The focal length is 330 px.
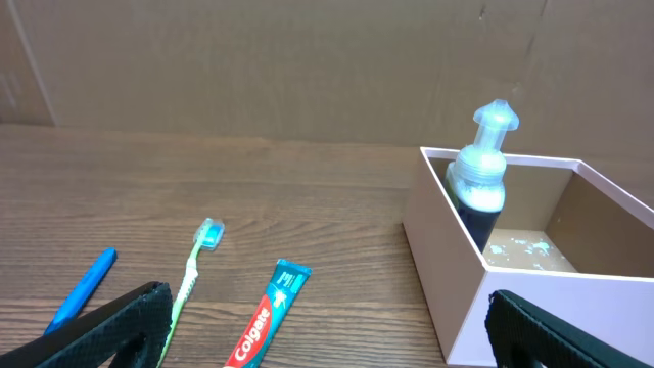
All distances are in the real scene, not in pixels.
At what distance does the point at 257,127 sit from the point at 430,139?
32.5 cm

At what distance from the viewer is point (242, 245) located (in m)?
0.36

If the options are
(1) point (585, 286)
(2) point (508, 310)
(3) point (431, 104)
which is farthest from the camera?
(3) point (431, 104)

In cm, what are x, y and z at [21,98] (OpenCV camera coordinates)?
(-52.2, -14.7, 56.0)

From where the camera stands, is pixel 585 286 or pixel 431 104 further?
pixel 431 104

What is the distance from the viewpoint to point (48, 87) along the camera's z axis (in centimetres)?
55.1

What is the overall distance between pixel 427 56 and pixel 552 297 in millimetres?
440

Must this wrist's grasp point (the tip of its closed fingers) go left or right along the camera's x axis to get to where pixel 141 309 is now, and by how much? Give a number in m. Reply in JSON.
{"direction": "left", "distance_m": 0.045}

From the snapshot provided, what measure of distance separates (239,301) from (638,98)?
2.495 ft

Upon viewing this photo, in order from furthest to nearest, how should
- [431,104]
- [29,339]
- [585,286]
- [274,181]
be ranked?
[431,104], [274,181], [29,339], [585,286]

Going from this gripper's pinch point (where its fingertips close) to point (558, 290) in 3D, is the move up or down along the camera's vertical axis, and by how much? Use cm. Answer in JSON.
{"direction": "down", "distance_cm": 3.4}

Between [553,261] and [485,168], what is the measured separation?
178mm

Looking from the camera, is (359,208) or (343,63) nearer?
(359,208)

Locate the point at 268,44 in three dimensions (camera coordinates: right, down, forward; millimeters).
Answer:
(-96, -224, 527)

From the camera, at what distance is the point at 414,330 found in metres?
0.28

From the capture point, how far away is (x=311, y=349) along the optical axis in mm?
261

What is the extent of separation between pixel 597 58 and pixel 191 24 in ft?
2.21

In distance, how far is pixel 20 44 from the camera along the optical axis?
51.6cm

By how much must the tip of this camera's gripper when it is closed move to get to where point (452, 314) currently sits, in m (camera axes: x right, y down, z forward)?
(0.095, 0.064, 0.155)

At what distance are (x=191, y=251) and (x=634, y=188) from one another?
68.7 cm

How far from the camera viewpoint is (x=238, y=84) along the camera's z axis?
559 mm

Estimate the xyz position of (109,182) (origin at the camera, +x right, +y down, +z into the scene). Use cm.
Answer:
(-29.5, -0.4, 44.4)

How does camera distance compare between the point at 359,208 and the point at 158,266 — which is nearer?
the point at 158,266

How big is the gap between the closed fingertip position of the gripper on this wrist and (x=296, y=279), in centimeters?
22.4

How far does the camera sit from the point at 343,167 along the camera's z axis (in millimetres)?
536

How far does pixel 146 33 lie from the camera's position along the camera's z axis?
0.51 m

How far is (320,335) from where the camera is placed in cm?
27.2
